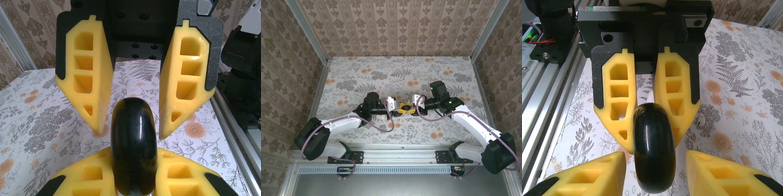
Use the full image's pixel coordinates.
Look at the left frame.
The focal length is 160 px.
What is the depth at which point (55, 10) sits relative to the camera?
581 millimetres

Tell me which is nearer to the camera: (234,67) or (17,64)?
(234,67)

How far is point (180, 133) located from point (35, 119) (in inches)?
14.66

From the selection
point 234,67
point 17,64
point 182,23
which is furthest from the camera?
point 17,64

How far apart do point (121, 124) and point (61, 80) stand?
0.153ft

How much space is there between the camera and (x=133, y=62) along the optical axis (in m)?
0.60

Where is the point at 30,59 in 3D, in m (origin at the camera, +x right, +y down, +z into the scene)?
(-0.463, -0.175, 0.718)

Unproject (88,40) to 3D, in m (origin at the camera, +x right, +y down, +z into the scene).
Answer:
(-0.025, -0.034, 0.092)

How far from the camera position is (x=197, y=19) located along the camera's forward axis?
85mm

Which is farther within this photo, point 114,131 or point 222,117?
point 222,117

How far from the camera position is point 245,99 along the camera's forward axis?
1.147 ft

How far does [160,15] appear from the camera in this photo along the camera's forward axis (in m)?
0.10

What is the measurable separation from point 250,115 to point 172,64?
328 mm

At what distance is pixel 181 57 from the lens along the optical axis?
0.08 metres

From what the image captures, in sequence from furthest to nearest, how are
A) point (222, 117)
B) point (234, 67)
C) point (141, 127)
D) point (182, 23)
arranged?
point (222, 117), point (234, 67), point (182, 23), point (141, 127)

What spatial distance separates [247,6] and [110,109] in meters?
0.57

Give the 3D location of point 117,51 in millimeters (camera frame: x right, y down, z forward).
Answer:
(-13, -42, 142)

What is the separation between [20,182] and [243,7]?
2.551 ft

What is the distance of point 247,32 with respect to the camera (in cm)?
27.9

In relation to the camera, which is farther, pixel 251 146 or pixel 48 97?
pixel 48 97

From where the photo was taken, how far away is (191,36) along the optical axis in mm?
85

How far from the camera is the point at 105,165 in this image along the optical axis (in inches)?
2.72

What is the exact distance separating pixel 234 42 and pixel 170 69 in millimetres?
291
